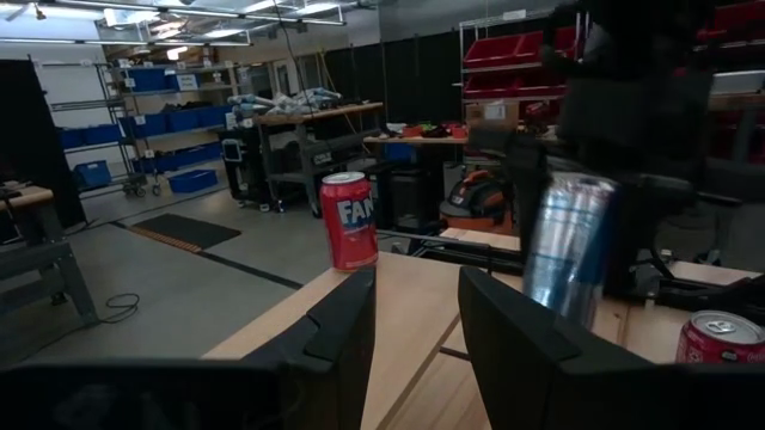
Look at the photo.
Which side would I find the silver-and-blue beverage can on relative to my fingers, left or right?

Right

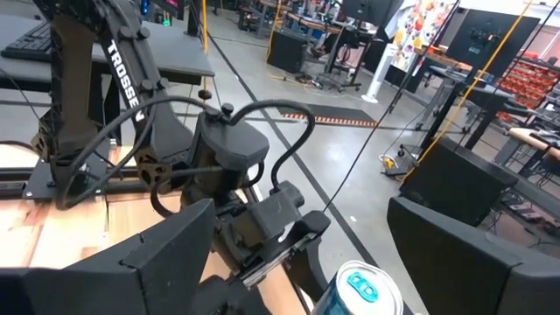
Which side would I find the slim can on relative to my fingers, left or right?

Right

